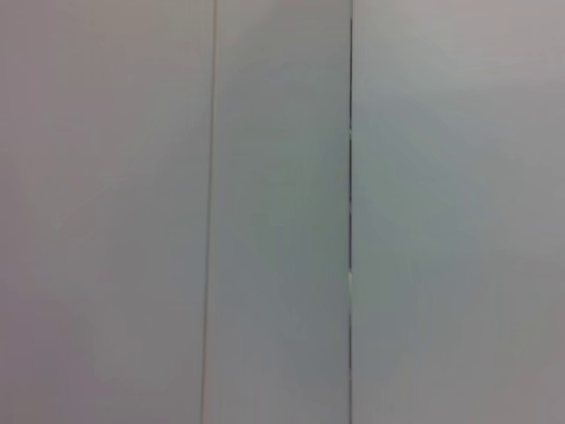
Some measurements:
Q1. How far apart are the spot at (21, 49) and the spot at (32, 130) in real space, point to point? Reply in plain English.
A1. The estimated distance from the spot at (32, 130) to the spot at (21, 49) is 6.2 centimetres.

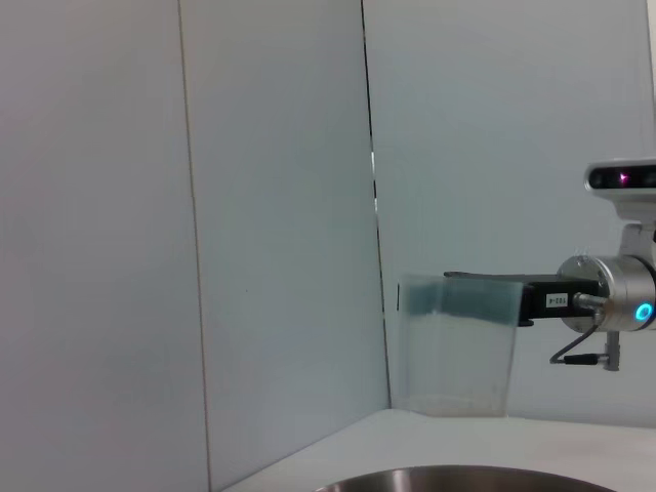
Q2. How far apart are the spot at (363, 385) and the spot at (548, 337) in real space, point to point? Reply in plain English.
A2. The estimated distance from the spot at (548, 337) to the spot at (363, 385) is 26.8 centimetres.

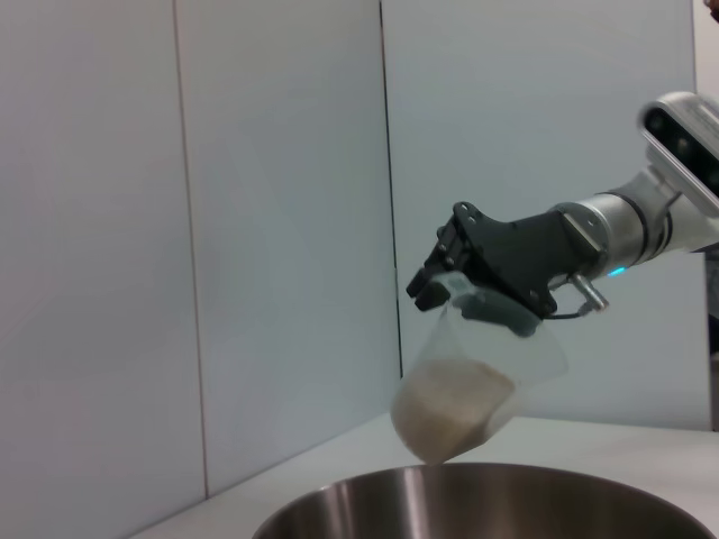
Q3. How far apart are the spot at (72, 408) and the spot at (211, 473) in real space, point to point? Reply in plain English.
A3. The estimated distance from the spot at (211, 473) to the spot at (72, 408) is 17.4 centimetres.

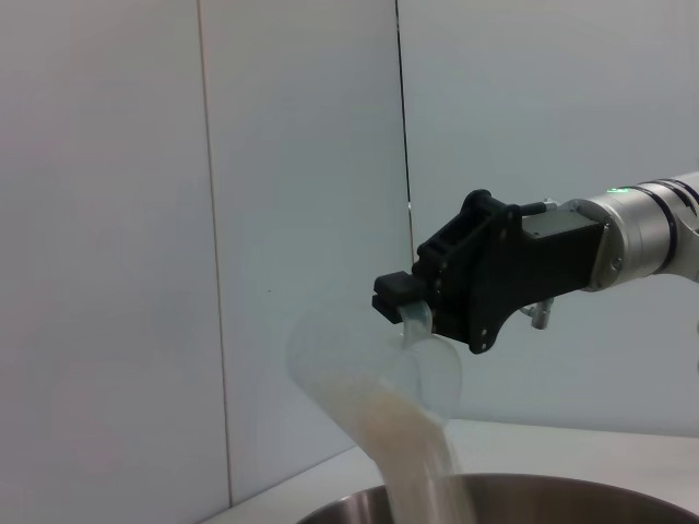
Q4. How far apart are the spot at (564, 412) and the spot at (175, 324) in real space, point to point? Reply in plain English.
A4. The estimated distance from the spot at (175, 324) to the spot at (564, 412) is 52.2 centimetres.

